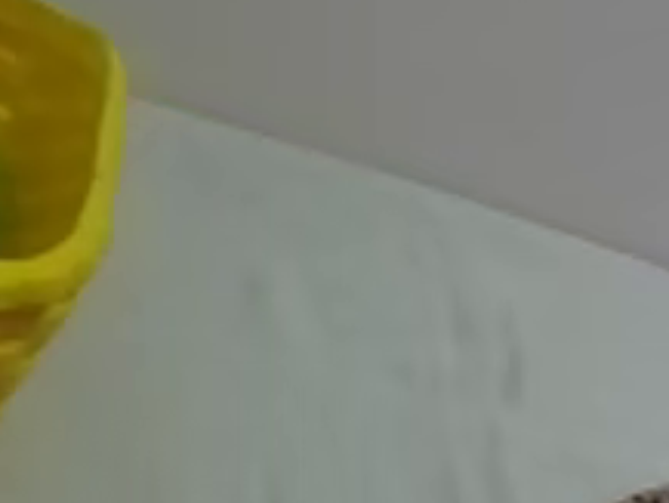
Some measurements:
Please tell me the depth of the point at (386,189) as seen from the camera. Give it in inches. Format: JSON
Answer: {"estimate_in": 26.5}
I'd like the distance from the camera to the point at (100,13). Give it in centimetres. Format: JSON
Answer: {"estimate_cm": 64.3}
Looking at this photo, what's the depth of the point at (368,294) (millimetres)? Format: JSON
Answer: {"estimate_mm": 565}
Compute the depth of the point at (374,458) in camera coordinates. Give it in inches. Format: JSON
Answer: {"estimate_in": 18.0}
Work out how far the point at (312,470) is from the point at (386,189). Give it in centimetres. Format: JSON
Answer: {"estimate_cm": 26.6}
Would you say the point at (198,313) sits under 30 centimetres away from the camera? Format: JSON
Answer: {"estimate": false}
